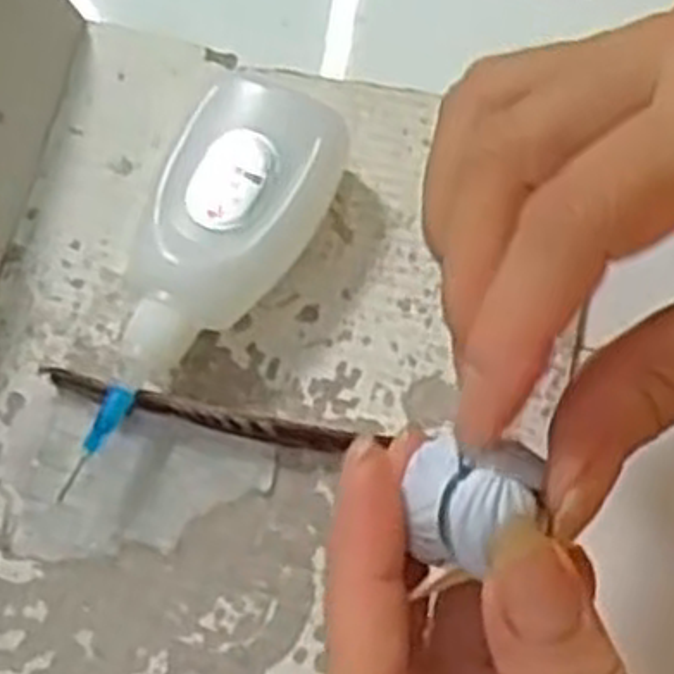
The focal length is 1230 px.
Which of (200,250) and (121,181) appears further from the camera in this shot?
(121,181)

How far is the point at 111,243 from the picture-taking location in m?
0.340

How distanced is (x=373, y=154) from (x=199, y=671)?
146 millimetres

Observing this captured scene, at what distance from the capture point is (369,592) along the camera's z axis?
0.215 metres

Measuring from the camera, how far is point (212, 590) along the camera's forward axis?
307 mm

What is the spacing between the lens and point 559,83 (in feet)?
0.752

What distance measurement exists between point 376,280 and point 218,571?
8.8cm

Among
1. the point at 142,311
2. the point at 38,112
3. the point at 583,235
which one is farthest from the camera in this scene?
the point at 38,112

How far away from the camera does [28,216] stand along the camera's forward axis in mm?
342

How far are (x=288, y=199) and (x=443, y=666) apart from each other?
12.9 cm

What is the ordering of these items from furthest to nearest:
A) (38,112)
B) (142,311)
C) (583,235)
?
(38,112) > (142,311) > (583,235)

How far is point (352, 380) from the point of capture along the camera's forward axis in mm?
326

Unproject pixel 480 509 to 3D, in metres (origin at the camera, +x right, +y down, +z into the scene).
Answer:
(0.025, 0.031, 0.218)

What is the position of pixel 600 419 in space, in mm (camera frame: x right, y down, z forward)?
(48, 15, 220)

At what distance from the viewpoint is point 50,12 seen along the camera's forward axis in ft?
1.137

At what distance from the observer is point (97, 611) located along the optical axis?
0.306 metres

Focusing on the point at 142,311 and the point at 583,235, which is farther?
the point at 142,311

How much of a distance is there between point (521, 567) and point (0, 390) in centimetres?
16.9

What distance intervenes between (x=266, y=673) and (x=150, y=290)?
3.82 inches

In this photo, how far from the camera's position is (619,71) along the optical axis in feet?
0.728

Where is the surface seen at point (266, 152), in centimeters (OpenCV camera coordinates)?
(-1.8, -4.7, 31.5)

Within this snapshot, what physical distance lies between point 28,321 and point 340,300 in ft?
0.272
